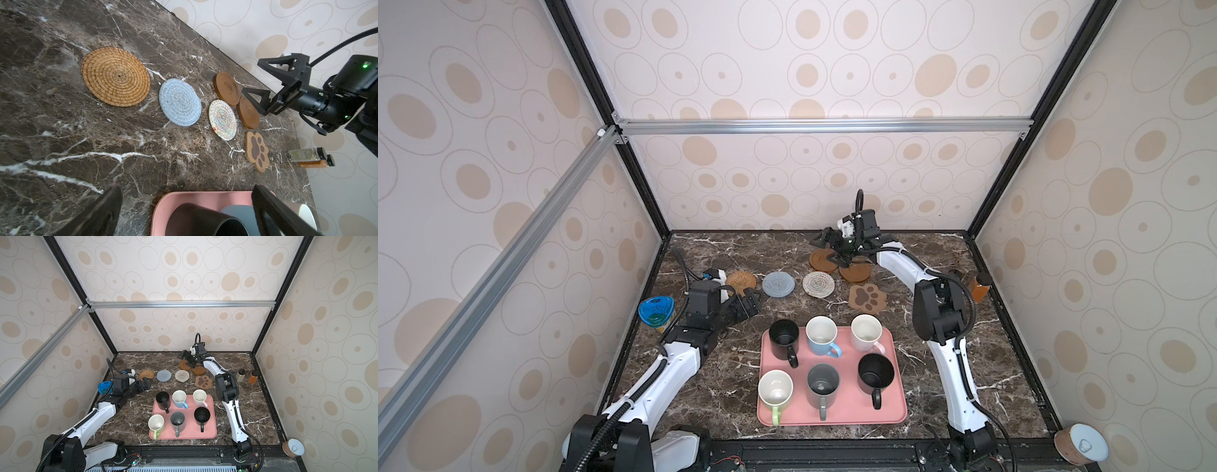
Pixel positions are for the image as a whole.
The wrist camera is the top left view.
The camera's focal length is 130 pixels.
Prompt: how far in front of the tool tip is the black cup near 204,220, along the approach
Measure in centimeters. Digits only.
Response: 3.5

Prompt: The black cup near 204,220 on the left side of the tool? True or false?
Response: false

